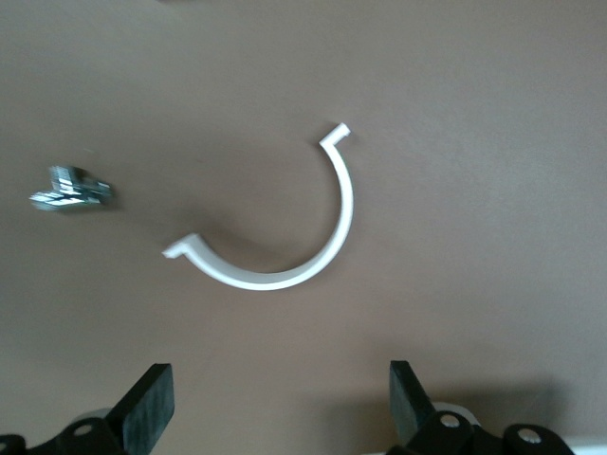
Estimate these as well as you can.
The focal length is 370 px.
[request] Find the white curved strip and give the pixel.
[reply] (320, 260)
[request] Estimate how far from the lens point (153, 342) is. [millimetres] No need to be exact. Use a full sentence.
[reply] Seen from the camera, point (153, 342) lies at a depth of 377 millimetres.
